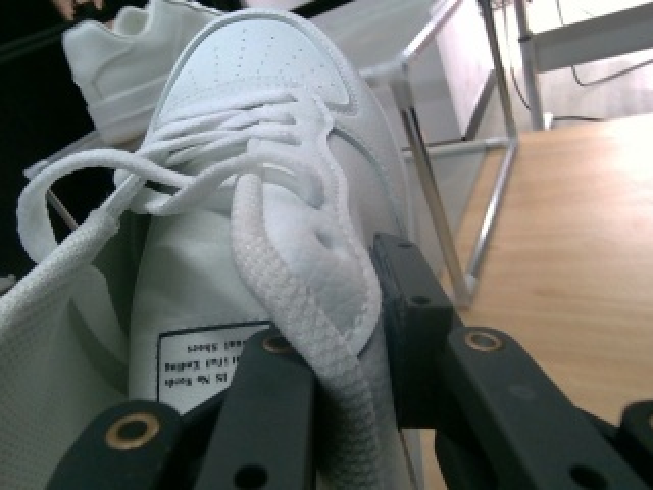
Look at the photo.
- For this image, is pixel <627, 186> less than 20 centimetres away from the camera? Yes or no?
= No
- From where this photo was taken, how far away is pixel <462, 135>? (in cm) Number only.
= 185.6
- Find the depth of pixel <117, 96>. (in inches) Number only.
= 14.6
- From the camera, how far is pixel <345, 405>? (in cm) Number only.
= 6.9
